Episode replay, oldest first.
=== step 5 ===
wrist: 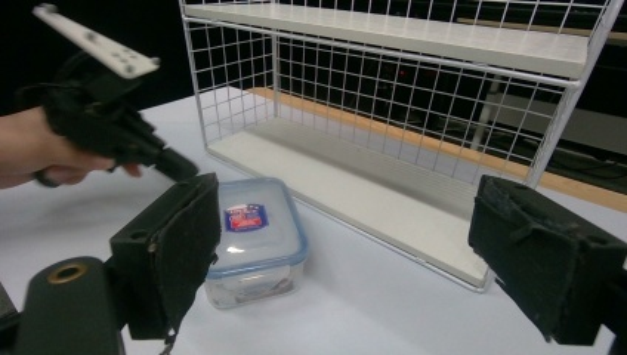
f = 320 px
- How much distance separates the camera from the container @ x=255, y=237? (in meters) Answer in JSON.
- {"estimate_m": 0.265}
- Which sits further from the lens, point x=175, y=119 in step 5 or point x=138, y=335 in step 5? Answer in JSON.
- {"estimate": "point x=175, y=119 in step 5"}
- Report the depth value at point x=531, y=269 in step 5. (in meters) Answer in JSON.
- {"estimate_m": 0.072}
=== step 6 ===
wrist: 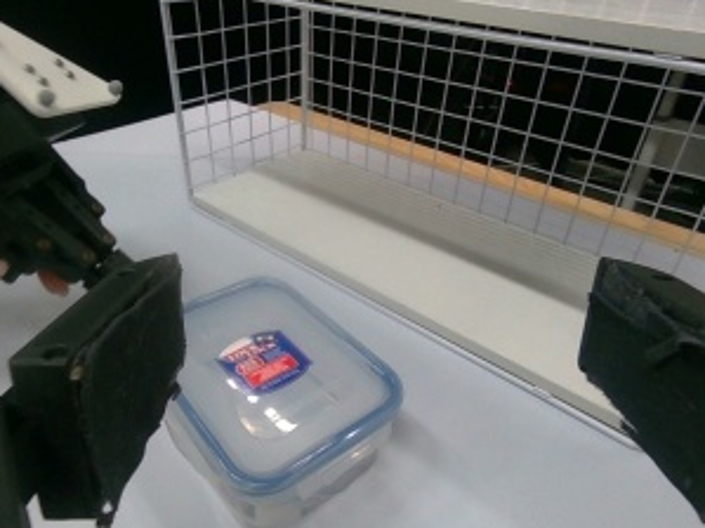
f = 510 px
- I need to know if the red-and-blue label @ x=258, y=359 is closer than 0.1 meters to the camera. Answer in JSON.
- {"estimate": false}
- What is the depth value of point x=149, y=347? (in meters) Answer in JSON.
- {"estimate_m": 0.080}
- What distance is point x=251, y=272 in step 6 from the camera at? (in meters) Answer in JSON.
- {"estimate_m": 0.392}
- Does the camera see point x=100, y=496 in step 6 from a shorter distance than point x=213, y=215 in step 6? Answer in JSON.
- {"estimate": true}
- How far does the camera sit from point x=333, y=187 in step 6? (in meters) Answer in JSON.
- {"estimate_m": 0.488}
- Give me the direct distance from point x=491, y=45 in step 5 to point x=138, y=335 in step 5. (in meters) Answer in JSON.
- {"estimate_m": 0.278}
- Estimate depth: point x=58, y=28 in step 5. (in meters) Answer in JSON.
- {"estimate_m": 0.240}
